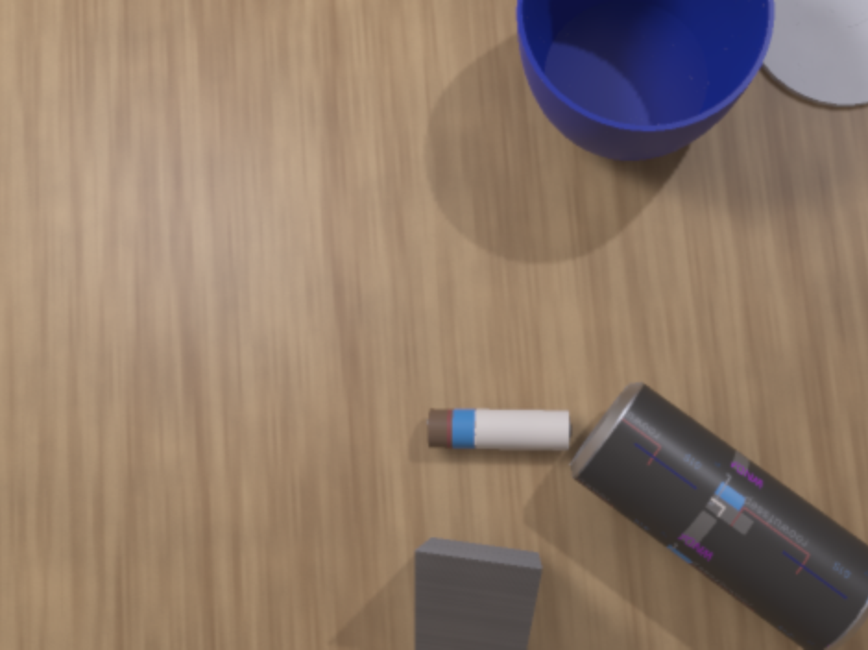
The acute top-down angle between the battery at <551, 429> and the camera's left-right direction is 2 degrees.
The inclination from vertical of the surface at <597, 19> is 90 degrees.
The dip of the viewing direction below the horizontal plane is 80 degrees.
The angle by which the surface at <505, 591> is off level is 55 degrees.
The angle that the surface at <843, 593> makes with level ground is 1 degree.
